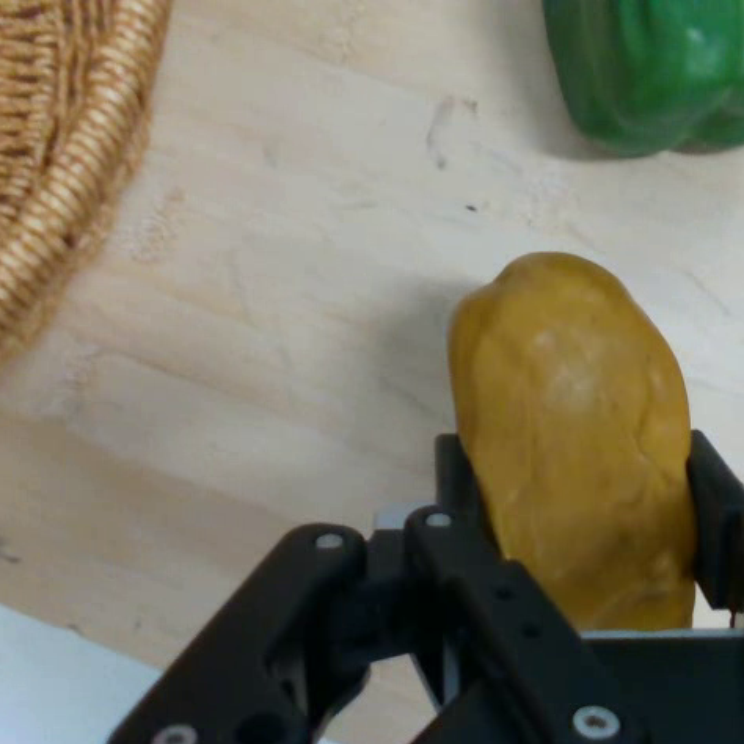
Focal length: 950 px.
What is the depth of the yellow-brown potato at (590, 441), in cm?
17.7
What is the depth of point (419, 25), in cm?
26.8
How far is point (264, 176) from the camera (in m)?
0.263
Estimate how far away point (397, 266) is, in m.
0.261
